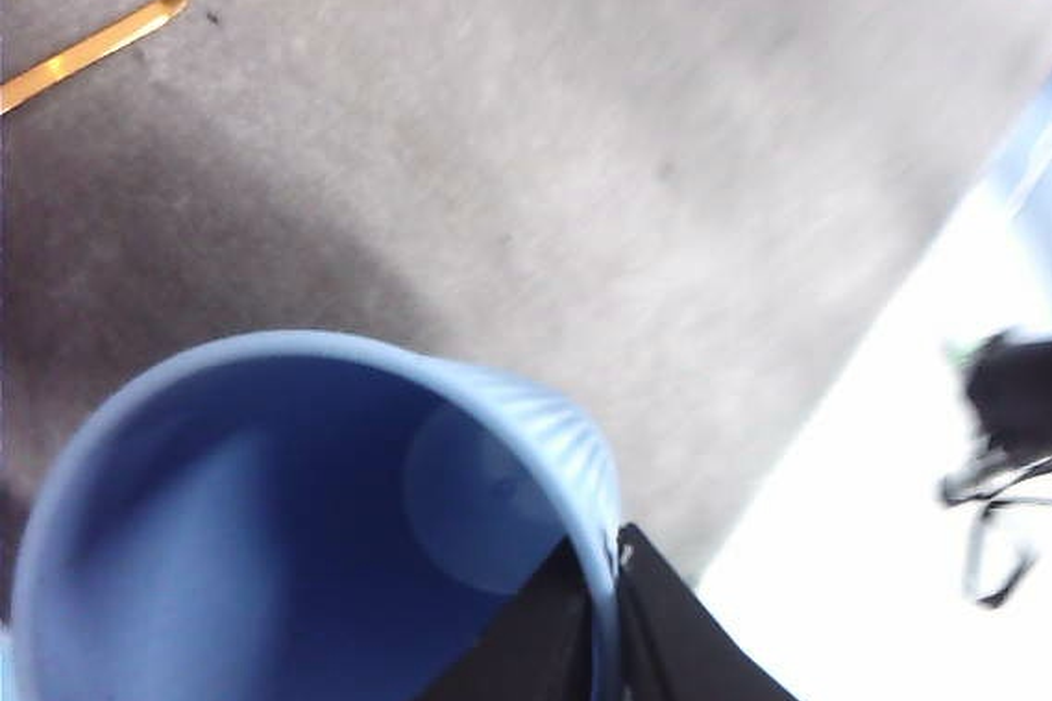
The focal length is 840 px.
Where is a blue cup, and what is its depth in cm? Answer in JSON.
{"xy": [285, 528], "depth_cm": 14.1}
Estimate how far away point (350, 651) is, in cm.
14.2
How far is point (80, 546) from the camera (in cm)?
10.1
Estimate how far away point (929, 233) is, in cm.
42.4
